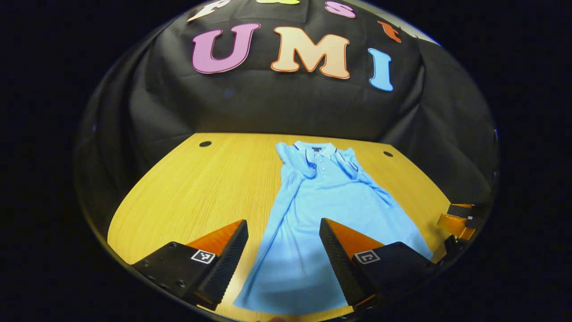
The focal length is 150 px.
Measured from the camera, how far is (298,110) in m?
0.57

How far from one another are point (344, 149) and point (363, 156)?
0.09 m

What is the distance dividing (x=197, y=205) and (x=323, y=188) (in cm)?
29.8

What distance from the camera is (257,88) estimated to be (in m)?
0.50

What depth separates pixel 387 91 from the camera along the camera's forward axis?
0.48m

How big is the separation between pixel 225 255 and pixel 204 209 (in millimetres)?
226

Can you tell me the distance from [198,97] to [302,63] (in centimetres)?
46.9

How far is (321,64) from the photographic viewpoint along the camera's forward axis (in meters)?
0.43

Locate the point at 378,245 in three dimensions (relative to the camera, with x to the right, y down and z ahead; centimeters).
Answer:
(7.1, 7.3, 7.5)

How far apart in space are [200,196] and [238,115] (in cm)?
42.9

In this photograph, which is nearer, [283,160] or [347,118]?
[283,160]

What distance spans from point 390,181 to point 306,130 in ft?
1.40

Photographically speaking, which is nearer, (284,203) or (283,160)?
(284,203)

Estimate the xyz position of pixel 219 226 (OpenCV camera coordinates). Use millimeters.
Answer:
(-126, 136, 224)

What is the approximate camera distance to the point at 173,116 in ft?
1.61

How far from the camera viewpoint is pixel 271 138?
587mm

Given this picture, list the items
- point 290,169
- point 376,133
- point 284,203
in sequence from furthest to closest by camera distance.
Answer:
point 376,133, point 290,169, point 284,203

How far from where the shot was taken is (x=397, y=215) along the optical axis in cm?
24.6

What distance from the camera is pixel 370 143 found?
642 millimetres

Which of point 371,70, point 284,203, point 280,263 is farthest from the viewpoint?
point 371,70

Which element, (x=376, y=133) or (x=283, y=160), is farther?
(x=376, y=133)

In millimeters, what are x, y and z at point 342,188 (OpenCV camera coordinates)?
(142, 74, 333)

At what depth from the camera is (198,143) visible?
1.685 ft
